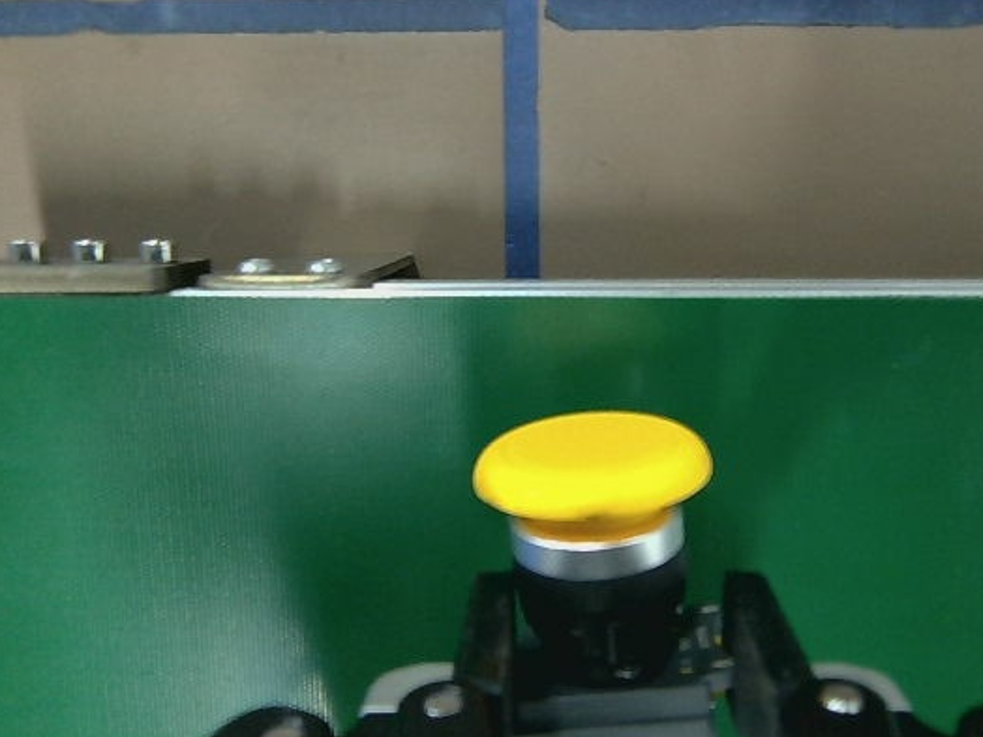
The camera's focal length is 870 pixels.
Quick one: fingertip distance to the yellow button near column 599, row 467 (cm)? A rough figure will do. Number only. 4
